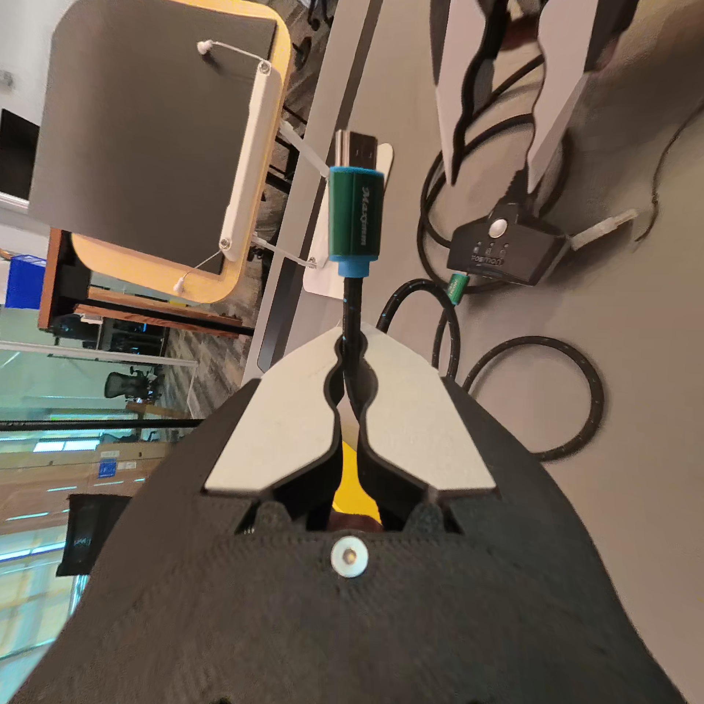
Input: Please determine how far apart point (502, 406) and point (100, 134) are.
A) 14 inches
B) 22 inches
Output: B
Input: Looking at this photo, what's the depth of point (506, 41)?
A) 31 inches
B) 8 inches
C) 13 inches
D) 20 inches
Output: B
Input: Tell me the distance from the viewpoint to point (502, 406).
A) 15 inches
B) 24 inches
C) 10 inches
Output: C
